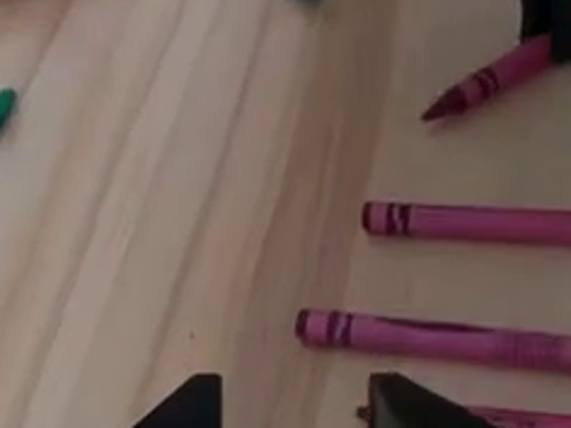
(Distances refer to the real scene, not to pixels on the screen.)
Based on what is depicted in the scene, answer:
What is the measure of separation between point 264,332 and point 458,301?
0.053 m

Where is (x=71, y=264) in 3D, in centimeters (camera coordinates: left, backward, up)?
(6.9, -24.9, -1.6)

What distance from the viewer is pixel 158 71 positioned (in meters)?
0.297

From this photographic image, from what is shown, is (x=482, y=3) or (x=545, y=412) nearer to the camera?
(x=545, y=412)

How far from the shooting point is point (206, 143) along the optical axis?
267mm

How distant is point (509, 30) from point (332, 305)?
0.375 ft

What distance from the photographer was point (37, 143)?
289 mm

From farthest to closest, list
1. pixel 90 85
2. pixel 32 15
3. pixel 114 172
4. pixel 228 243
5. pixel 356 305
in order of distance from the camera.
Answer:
1. pixel 32 15
2. pixel 90 85
3. pixel 114 172
4. pixel 228 243
5. pixel 356 305

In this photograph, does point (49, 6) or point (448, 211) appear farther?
point (49, 6)

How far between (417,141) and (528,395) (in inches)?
3.48

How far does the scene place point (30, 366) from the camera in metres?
0.229

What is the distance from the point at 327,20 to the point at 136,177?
0.090 meters

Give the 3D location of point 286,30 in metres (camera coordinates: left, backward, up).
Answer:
(0.000, -0.293, 0.067)

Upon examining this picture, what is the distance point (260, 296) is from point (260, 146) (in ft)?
0.190

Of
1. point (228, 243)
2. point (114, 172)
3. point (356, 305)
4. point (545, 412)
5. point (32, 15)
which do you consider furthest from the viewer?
point (32, 15)

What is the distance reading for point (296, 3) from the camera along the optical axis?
0.300m

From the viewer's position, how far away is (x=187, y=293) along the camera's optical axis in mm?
231

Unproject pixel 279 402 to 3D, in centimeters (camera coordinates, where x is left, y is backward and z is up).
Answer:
(0.2, -20.3, -5.0)

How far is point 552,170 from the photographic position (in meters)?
0.228

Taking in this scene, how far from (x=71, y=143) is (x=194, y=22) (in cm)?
6.9

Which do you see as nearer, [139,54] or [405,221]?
[405,221]

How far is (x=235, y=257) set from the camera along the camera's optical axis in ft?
0.772

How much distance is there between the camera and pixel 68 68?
312 mm
